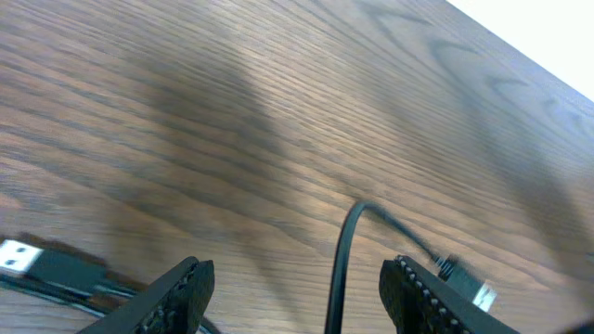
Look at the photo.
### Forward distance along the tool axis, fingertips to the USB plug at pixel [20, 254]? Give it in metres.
0.026 m

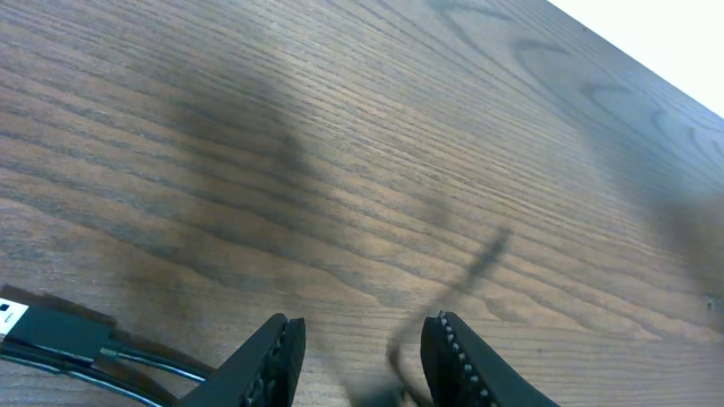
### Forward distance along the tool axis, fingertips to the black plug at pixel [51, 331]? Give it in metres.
0.024 m

